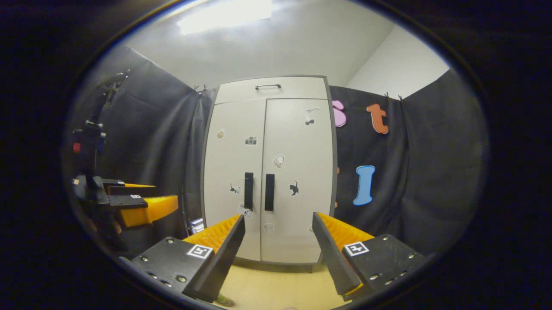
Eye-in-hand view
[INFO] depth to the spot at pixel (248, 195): 47.7 cm
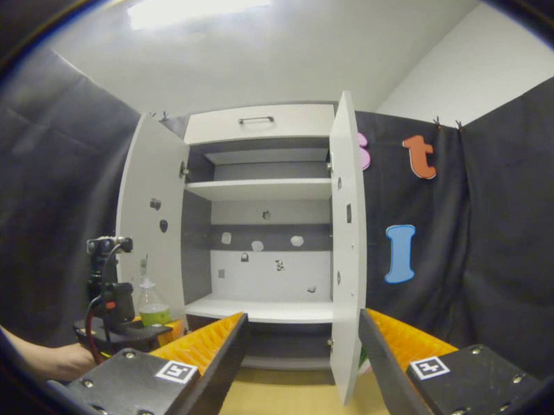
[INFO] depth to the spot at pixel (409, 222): 93.9 cm
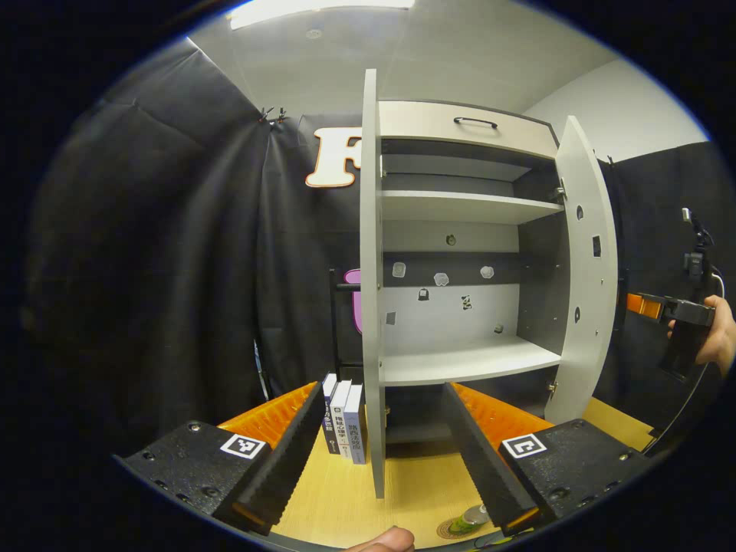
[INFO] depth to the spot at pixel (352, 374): 85.1 cm
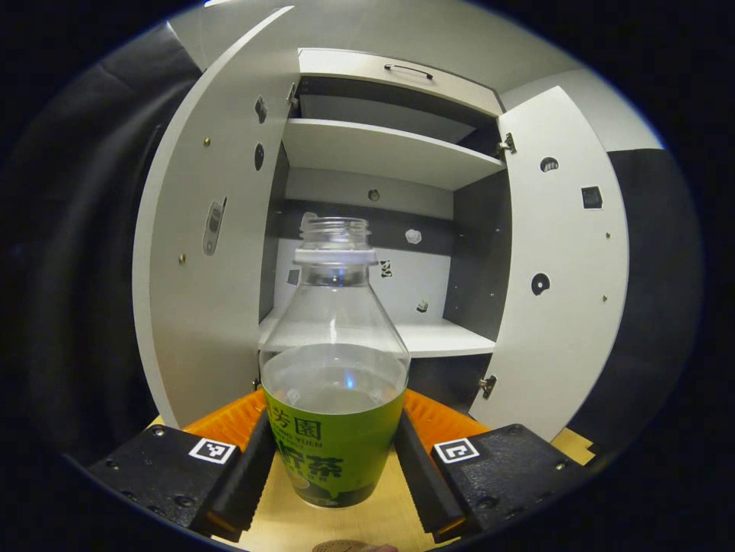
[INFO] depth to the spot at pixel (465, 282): 59.4 cm
